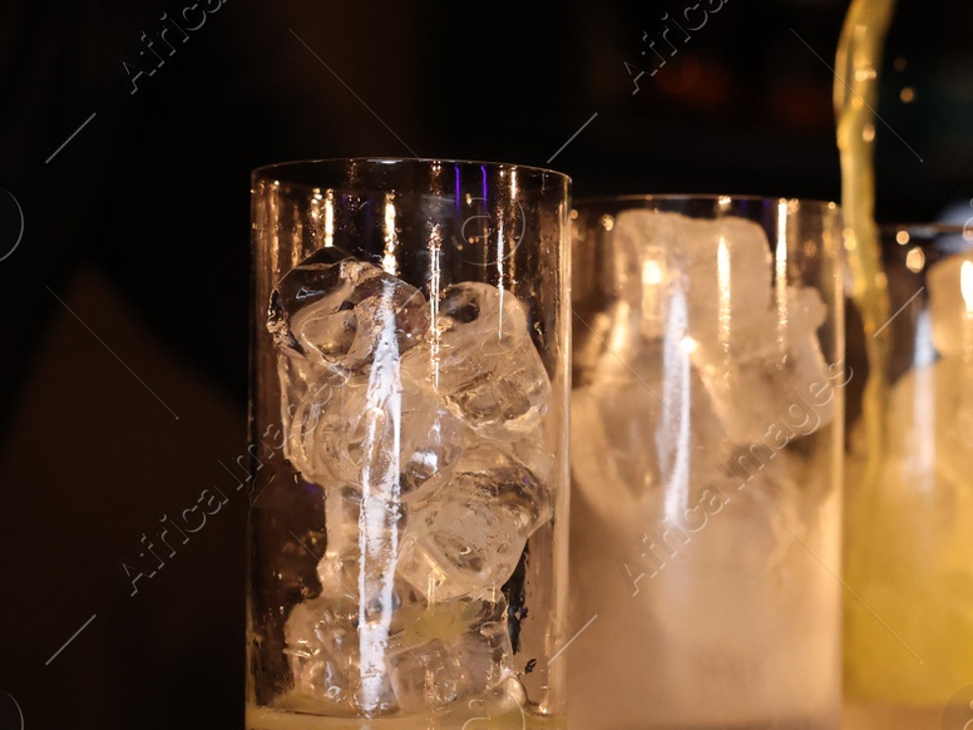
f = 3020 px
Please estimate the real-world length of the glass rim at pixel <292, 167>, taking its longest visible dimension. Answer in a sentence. At full length, the glass rim at pixel <292, 167> measures close to 6.6 centimetres.
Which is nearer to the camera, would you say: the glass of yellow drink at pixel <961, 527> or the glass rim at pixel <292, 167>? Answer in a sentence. Of the two, the glass of yellow drink at pixel <961, 527> and the glass rim at pixel <292, 167>, the one nearest the camera is the glass rim.
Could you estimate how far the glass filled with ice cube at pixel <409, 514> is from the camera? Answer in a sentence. The z-distance from the camera to the glass filled with ice cube at pixel <409, 514> is 60.9 centimetres.
